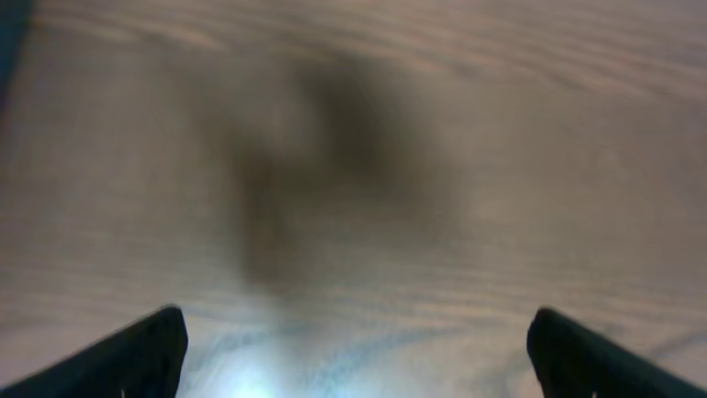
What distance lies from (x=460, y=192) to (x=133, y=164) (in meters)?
0.217

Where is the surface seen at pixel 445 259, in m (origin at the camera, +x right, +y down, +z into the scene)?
(0.060, 0.040, 0.243)

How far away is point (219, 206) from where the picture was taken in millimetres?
229

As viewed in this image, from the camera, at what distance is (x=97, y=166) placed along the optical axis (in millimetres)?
223

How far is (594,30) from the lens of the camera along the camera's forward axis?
0.969 feet

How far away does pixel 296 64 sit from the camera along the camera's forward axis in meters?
0.254

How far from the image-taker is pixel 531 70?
11.00 inches

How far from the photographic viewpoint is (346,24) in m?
0.265

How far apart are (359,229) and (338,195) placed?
2.7 cm

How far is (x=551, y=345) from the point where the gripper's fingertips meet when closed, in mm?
49

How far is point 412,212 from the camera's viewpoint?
0.805 ft

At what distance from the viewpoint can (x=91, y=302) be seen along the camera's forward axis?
0.209 meters

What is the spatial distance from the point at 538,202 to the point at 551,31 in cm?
14.5

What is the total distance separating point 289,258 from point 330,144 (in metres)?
0.081

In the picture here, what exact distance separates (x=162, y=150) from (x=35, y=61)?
0.101m

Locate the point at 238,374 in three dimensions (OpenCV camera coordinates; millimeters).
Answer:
(-71, 104, 212)

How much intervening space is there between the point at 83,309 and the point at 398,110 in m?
0.234

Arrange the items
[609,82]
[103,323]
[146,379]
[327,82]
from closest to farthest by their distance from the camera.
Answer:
[146,379]
[103,323]
[327,82]
[609,82]

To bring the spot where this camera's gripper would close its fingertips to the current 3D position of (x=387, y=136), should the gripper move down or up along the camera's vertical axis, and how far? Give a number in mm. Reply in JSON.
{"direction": "up", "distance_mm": 78}

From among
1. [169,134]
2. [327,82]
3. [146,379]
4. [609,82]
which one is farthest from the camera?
[609,82]

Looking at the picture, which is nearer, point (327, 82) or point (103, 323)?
point (103, 323)

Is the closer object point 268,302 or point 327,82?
point 268,302

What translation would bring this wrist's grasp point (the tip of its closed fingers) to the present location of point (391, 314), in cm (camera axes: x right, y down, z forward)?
(2.4, 4.0, 13.6)

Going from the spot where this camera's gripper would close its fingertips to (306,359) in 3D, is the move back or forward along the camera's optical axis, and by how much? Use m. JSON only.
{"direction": "forward", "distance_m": 0.124}

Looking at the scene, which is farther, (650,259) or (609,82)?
(609,82)

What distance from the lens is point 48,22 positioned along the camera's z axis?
0.771 ft

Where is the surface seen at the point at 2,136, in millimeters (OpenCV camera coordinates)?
(-217, -39, 219)
